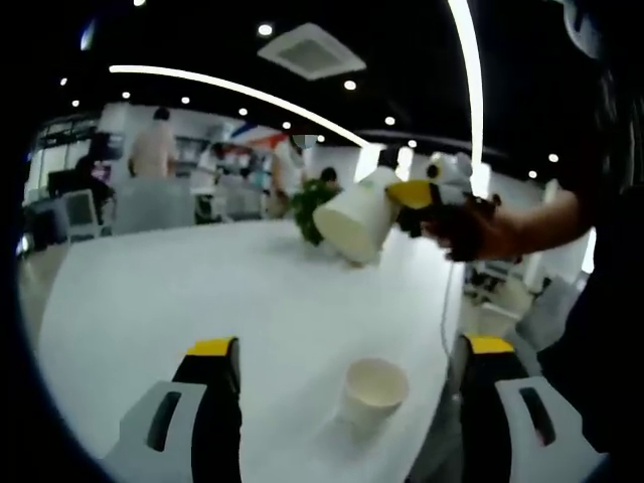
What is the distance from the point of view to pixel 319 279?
0.679m

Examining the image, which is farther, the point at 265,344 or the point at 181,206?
the point at 181,206

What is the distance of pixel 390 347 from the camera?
41.2 centimetres

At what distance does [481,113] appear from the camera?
2.031 metres

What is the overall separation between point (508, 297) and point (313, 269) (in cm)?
321.7

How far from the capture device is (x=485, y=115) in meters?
2.451

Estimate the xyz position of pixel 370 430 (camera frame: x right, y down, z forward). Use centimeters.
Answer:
(3.6, 25.0, 21.4)

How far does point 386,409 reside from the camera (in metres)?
0.169

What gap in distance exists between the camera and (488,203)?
23.7cm

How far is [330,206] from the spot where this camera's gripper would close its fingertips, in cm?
10.4

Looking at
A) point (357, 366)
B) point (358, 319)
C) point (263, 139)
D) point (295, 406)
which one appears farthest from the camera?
point (263, 139)

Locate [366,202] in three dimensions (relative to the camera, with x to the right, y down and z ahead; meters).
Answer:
(0.019, -0.039, 0.183)

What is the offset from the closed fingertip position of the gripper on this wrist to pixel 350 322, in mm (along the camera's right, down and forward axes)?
(17, 124, 356)

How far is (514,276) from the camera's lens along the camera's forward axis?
3506 millimetres

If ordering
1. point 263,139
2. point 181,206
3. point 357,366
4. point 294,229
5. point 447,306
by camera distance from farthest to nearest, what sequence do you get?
point 263,139 → point 181,206 → point 294,229 → point 447,306 → point 357,366

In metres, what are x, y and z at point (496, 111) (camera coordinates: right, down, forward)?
(2.369, -2.132, 2.192)

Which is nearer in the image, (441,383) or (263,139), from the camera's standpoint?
(441,383)

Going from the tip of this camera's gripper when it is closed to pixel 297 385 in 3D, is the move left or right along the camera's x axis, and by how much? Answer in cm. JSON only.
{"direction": "left", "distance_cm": 7.1}

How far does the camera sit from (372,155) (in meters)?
5.143

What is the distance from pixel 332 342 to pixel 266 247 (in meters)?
0.583

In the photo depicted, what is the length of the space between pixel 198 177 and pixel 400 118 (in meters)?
4.457

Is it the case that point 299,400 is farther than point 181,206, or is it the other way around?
point 181,206

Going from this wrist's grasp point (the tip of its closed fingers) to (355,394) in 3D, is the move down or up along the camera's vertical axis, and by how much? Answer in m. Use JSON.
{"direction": "down", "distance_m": 0.098}

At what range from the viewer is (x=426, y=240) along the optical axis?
178.9 centimetres

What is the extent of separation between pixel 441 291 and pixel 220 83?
3896 mm

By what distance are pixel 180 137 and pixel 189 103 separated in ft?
2.789

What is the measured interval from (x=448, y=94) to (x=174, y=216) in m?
4.138
